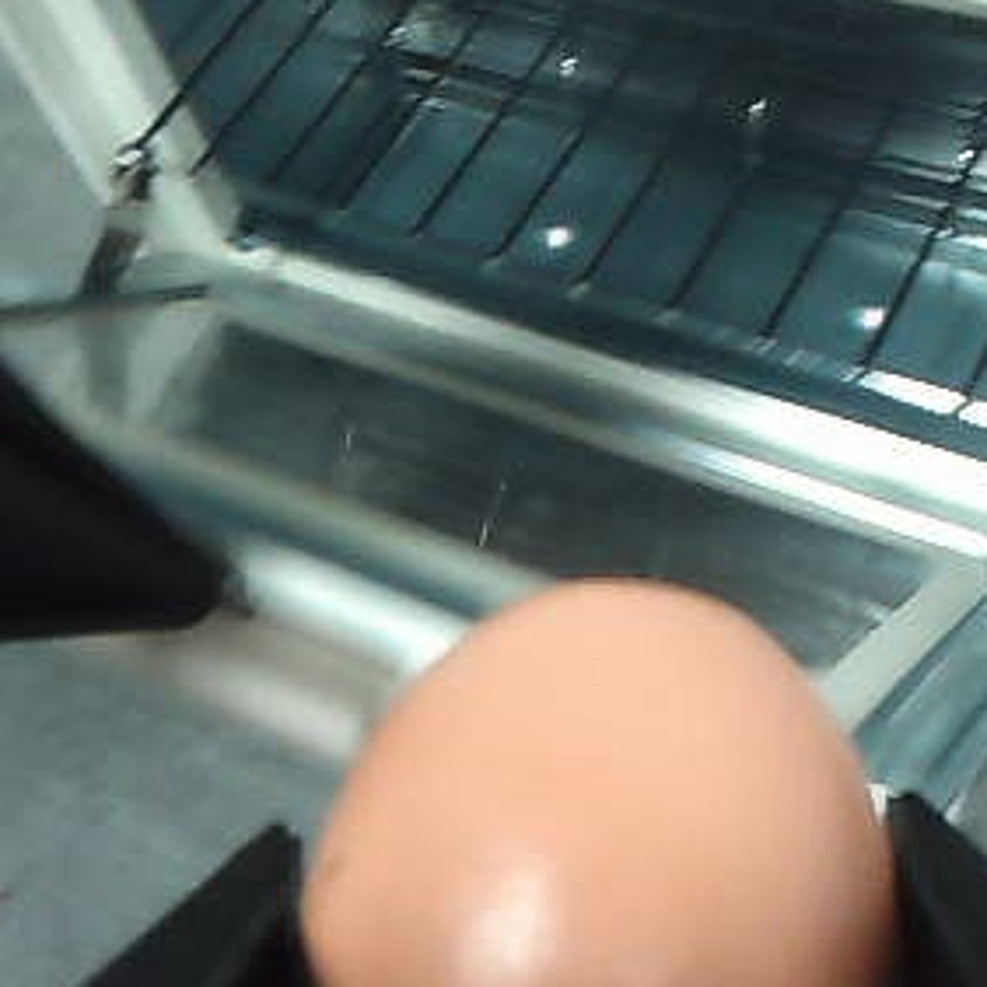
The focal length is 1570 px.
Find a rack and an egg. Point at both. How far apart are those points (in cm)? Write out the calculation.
Rack: at (855, 208), depth ≈ 45.5 cm
Egg: at (600, 925), depth ≈ 9.4 cm
Offset across the image ≈ 13.1 cm
Depth offset = 45.5 - 9.4 = 36.1 cm
Distance = √(offset across the image² + depth offset²) = √(13.1² + 36.1²) = 38.4 cm
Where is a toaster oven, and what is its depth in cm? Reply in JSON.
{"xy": [950, 159], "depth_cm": 45.7}
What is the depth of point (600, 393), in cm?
42.3
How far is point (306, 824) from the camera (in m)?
0.407
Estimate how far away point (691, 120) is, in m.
0.481
